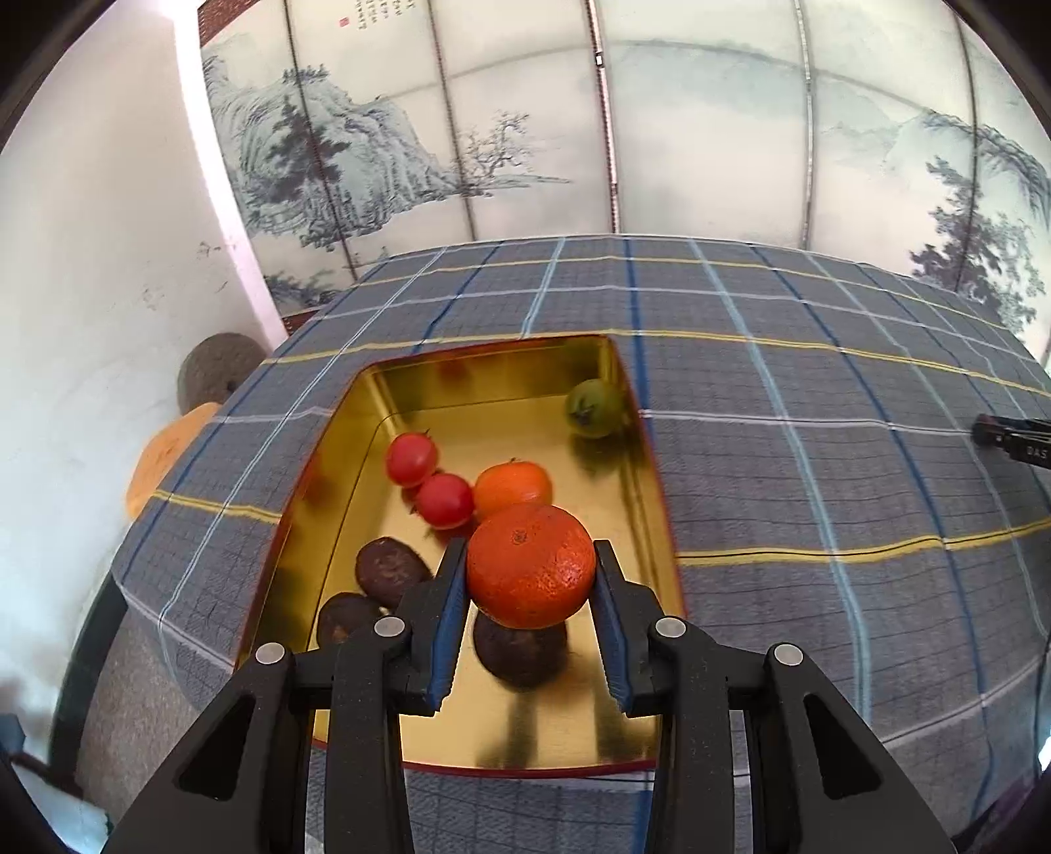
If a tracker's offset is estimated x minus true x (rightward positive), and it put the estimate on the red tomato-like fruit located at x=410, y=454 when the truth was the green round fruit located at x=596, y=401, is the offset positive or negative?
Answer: Negative
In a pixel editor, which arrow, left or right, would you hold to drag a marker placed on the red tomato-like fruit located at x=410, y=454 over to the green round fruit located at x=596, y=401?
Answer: Right
